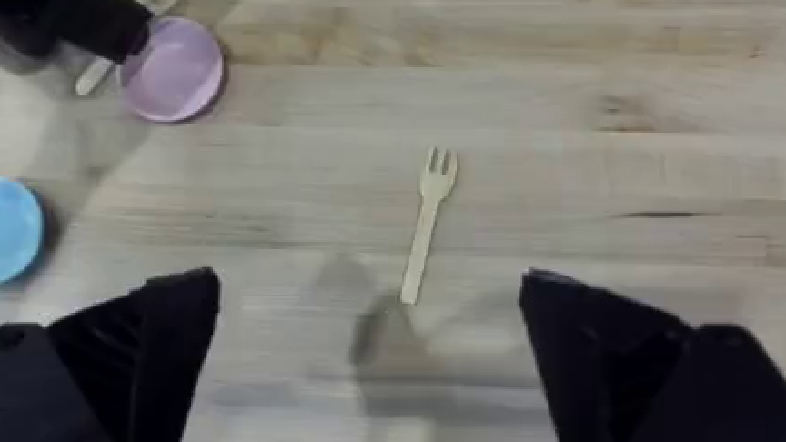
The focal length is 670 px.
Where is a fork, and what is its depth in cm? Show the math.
Location: (424, 221)
Edges: (398, 301), (446, 150)
Size in the image = √((446 - 398)² + (301 - 150)²) = 158 px
True size ≈ 11.1 cm
Depth = focal length × true size / size in the image = 670 × 11.1 / 158 = 47.1 cm
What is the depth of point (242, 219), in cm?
47.7
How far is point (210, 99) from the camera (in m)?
0.480
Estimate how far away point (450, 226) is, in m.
0.464
